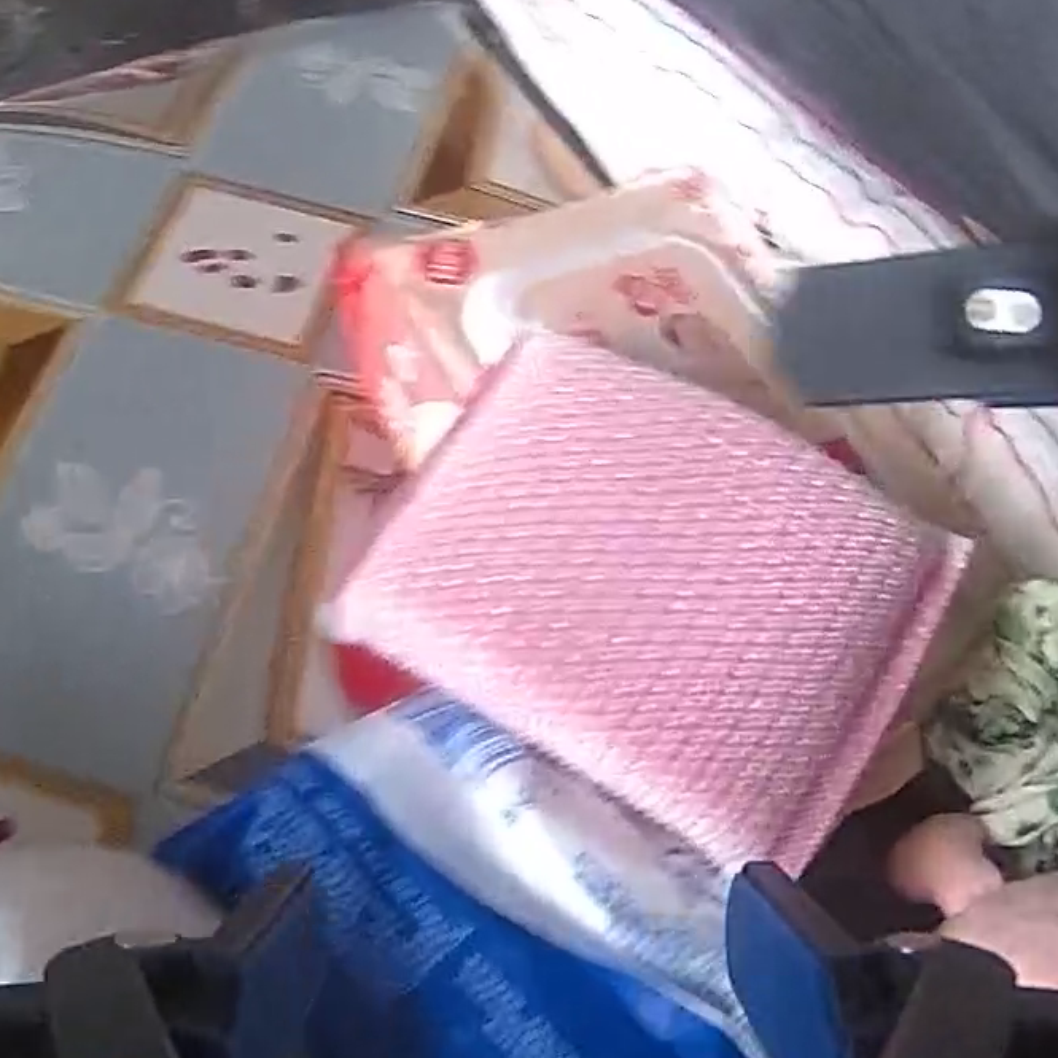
the pink textured pack at (619, 562) breadth - 10.8 centimeters
depth at the pink textured pack at (619, 562) - 23.0 centimeters
